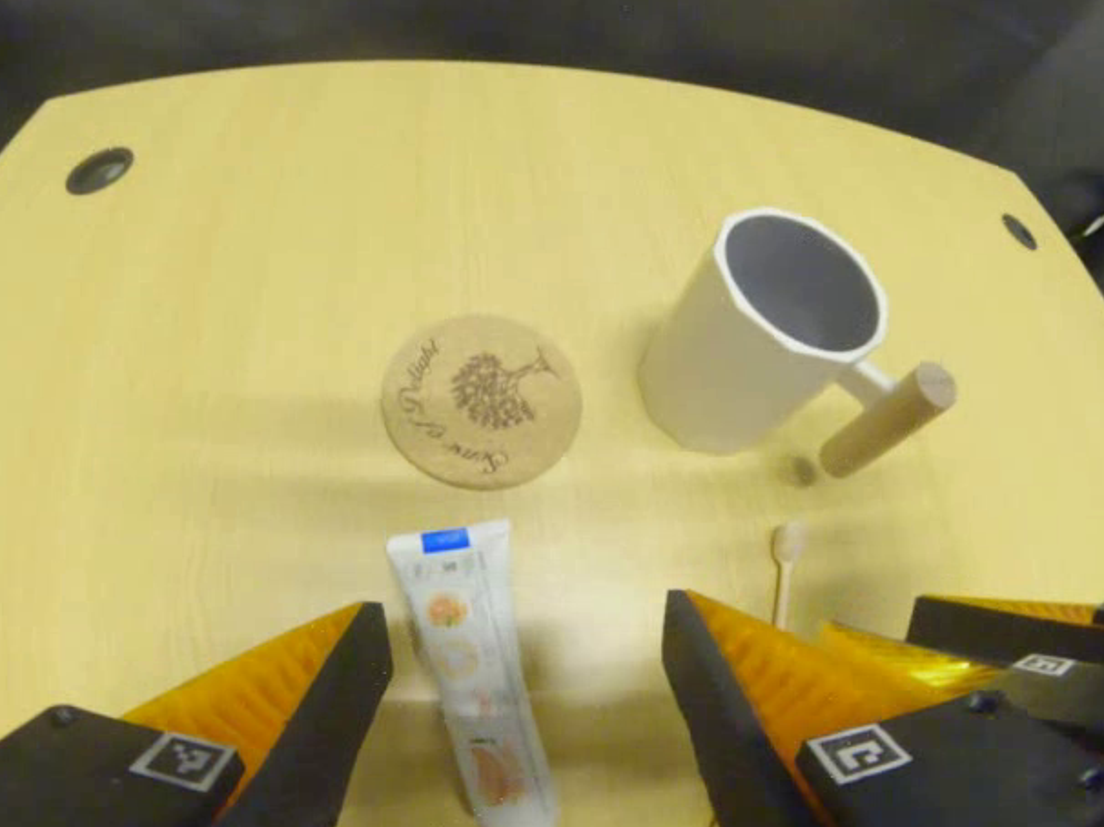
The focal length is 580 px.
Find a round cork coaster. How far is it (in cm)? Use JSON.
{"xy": [481, 398], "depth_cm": 25.6}
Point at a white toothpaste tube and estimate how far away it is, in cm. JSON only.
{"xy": [450, 561], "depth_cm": 21.4}
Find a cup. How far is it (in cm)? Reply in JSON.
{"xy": [733, 367], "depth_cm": 20.3}
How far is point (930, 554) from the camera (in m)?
0.239
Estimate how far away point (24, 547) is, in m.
0.194
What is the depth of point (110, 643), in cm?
18.1
